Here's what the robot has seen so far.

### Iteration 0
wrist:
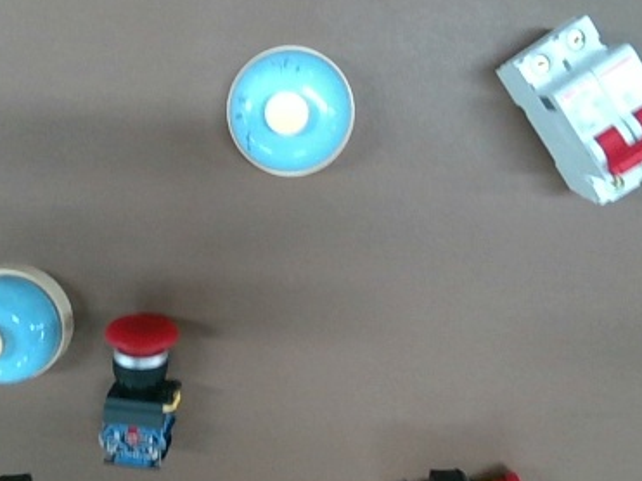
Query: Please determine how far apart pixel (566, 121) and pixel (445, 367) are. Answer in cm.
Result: 14.9

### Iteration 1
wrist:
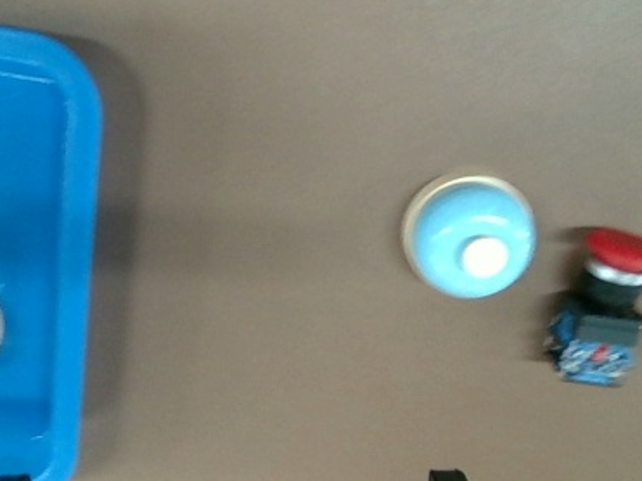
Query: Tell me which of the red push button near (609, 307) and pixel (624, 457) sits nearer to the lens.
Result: red push button near (609, 307)

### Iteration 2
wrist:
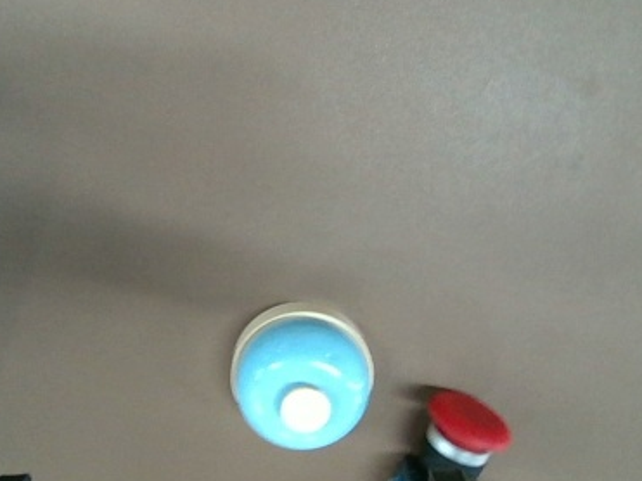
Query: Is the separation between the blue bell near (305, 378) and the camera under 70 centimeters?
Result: yes
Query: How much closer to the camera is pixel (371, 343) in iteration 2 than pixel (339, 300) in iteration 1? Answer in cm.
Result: 5.9

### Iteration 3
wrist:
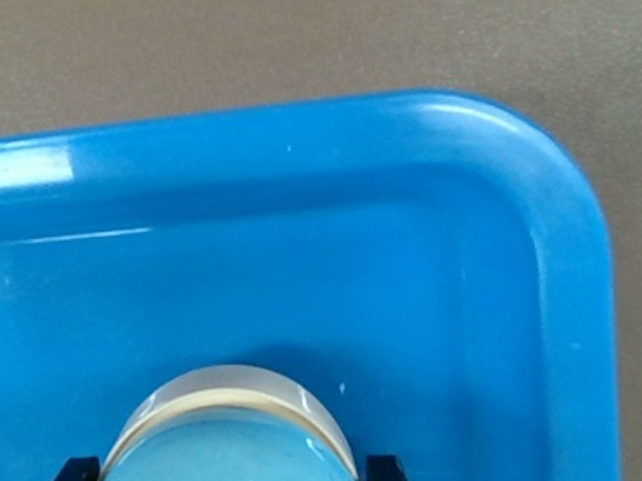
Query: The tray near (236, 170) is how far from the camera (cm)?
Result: 13.1
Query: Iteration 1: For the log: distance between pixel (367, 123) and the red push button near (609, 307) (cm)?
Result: 15.6
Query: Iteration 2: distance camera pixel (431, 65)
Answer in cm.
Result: 28.5
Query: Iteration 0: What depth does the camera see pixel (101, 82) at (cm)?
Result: 34.1
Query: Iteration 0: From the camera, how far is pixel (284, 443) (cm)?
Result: 38.0
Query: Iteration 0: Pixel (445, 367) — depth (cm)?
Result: 37.0
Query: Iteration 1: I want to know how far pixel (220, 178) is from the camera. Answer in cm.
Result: 34.6
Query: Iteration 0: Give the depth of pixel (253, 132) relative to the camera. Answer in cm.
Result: 31.3
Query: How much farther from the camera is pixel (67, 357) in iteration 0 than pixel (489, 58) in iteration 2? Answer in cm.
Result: 8.5
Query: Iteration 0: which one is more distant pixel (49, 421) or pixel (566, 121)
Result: pixel (49, 421)
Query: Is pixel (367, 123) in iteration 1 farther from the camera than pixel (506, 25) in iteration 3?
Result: yes
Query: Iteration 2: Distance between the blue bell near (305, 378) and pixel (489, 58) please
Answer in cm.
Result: 15.4
